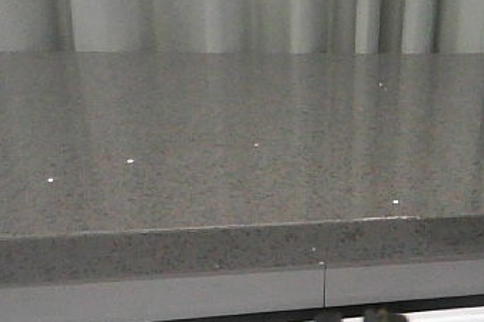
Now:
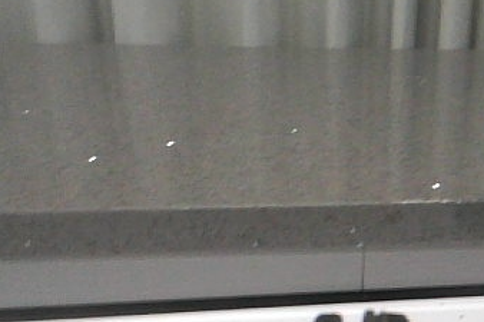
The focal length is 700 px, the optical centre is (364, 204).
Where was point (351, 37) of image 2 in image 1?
[315, 41]
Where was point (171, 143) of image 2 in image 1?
[131, 161]
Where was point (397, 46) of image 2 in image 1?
[361, 50]
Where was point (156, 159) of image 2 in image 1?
[116, 178]
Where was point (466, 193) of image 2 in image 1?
[424, 209]
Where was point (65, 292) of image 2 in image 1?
[25, 317]
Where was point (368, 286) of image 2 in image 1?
[329, 304]
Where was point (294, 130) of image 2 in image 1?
[255, 144]
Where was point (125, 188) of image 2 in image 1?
[83, 211]
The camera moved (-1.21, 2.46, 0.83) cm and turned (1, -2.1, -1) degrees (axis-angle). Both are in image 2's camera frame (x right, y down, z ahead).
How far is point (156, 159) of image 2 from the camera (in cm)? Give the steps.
Same point in image 1: (116, 178)
Lens distortion: small
With the camera's turn undone = (116, 178) rotated by (-1, 2.1, 1) degrees = (145, 186)
Disparity in y = 186 - 159 = 27 px
Pixels from centre = 186 - 204 = -18 px
Depth = (focal length × move down - pixels from centre × move ahead) / disparity = (700 × 2.46 - (-18) × 0.83) / 27 = (1722 - (-14.94)) / 27 = 1736.94 / 27 = 64.3 cm
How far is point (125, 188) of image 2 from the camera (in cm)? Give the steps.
Same point in image 1: (83, 211)
Lens distortion: small
With the camera's turn undone = (83, 211) rotated by (-1, 2.1, 1) degrees = (112, 218)
Disparity in y = 218 - 188 = 30 px
Pixels from centre = 218 - 204 = 14 px
Depth = (focal length × move down - pixels from centre × move ahead) / disparity = (700 × 2.46 - 14 × 0.83) / 30 = (1722 - 11.62) / 30 = 1710.38 / 30 = 57.0 cm
